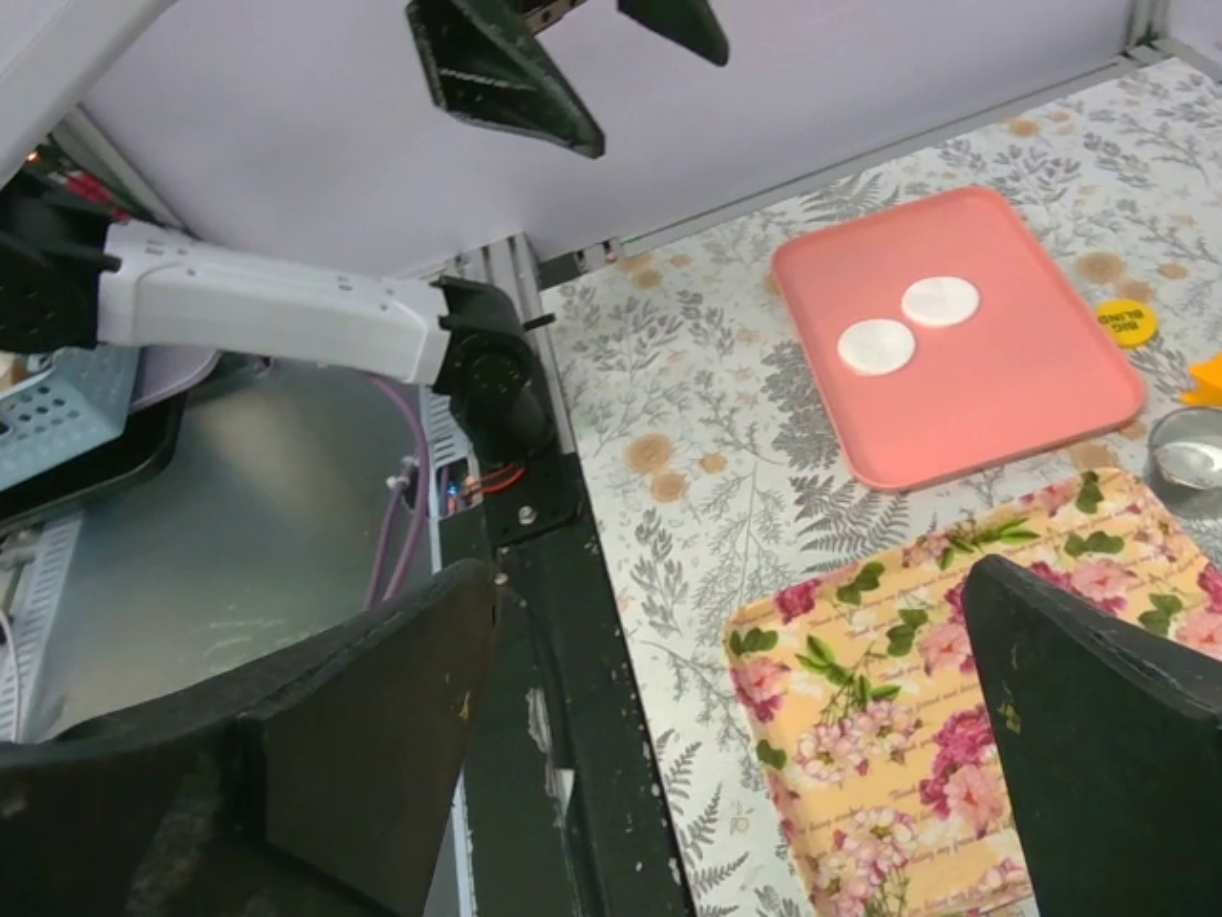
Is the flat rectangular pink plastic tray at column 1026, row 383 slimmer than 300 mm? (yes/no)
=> Yes
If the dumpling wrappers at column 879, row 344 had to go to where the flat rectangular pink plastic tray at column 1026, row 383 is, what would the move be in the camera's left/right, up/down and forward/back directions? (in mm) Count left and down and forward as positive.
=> -103, 37, -53
